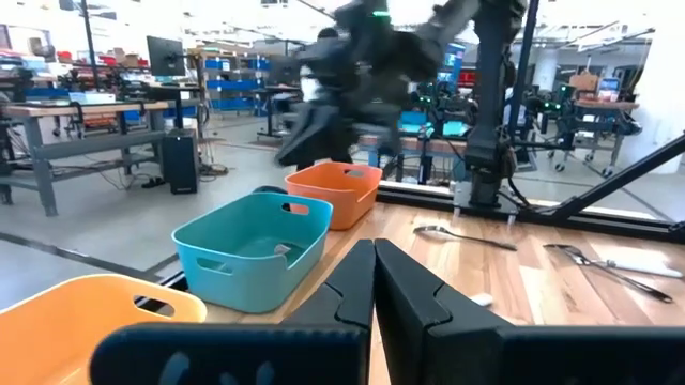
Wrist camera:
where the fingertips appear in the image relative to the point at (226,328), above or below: Above.
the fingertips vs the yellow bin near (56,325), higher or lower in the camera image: Higher.
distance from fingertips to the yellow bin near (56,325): 31.7 centimeters.
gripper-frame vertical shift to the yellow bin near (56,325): Down 14.3 centimeters.
